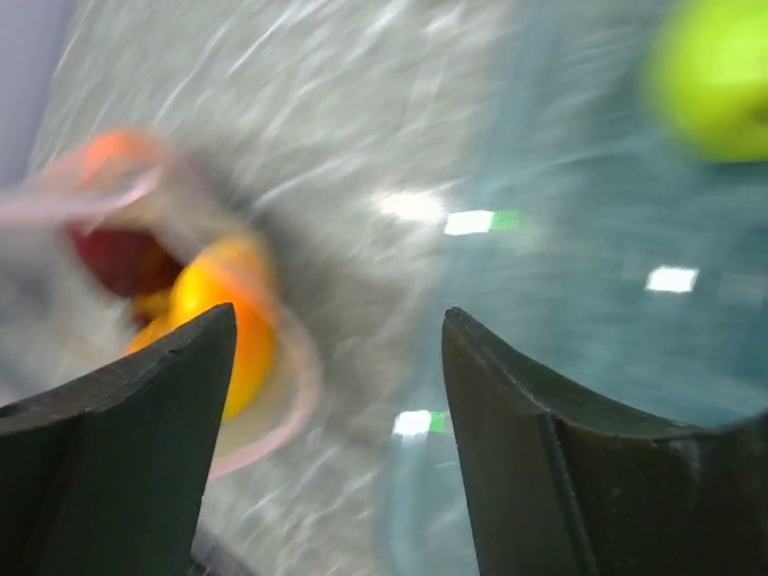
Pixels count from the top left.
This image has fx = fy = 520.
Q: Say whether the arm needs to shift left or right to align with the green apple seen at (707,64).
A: Right.
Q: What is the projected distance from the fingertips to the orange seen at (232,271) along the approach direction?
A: 11.8 cm.
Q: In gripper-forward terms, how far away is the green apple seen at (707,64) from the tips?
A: 11.2 cm.
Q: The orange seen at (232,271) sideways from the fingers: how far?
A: Left 7.1 cm.
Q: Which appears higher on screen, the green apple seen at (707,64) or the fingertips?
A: The green apple seen at (707,64).
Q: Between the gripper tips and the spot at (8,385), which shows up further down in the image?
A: The spot at (8,385).
